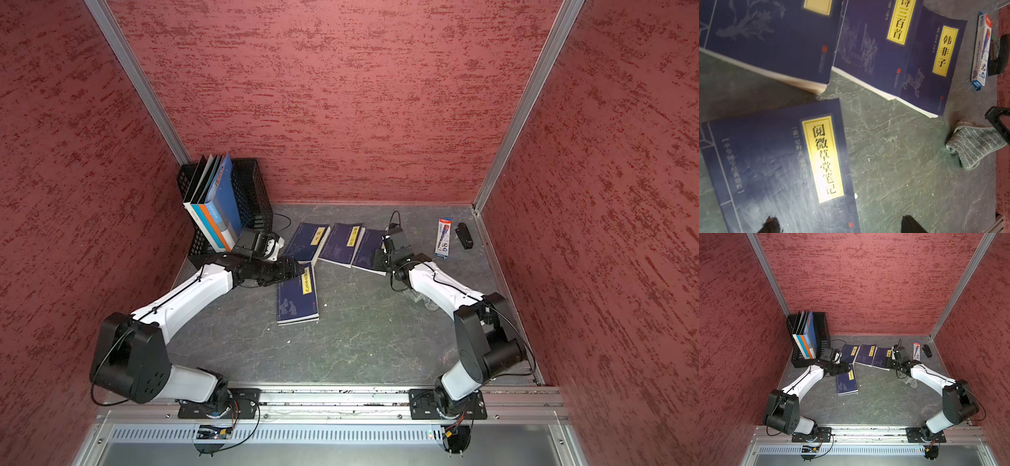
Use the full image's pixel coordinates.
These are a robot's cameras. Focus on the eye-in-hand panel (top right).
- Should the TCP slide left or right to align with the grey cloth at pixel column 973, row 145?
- right
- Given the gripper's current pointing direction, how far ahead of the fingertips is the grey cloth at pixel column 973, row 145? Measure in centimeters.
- 25.1 cm
